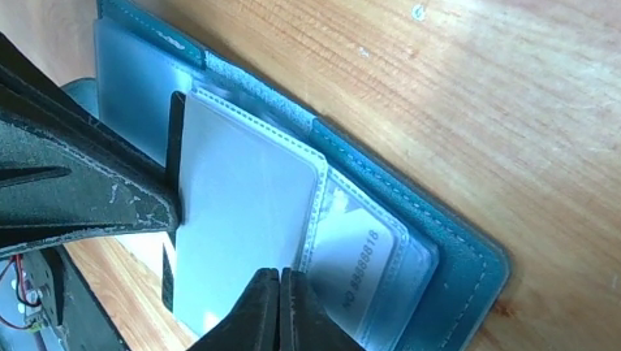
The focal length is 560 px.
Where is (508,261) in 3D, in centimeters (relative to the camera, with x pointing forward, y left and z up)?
(10.9, -3.8, -1.7)

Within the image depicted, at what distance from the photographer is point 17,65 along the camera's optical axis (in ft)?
0.547

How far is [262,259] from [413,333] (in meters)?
0.050

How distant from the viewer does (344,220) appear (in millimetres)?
133

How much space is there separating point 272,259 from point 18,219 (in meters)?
0.086

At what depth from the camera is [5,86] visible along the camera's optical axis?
162 millimetres

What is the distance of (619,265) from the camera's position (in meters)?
0.094

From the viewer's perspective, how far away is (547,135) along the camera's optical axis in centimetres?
9.8

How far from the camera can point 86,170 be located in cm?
16.3

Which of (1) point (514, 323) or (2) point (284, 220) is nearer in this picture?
(1) point (514, 323)

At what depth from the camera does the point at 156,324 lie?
0.889ft

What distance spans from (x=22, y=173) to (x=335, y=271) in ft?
0.320

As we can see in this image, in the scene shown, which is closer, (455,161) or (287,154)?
(455,161)

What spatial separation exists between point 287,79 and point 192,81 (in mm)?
32

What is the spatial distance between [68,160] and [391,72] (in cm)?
9.9

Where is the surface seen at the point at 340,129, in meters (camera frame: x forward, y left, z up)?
(0.136, -0.007, 0.011)

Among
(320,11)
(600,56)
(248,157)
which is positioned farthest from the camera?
(248,157)

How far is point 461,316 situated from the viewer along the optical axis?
0.382 feet

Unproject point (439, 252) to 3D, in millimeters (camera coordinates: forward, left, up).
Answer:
(118, -27, -16)

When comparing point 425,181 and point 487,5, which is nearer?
point 487,5

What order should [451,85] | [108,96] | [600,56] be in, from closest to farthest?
1. [600,56]
2. [451,85]
3. [108,96]

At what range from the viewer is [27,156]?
0.161 meters

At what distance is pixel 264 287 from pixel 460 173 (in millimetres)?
48
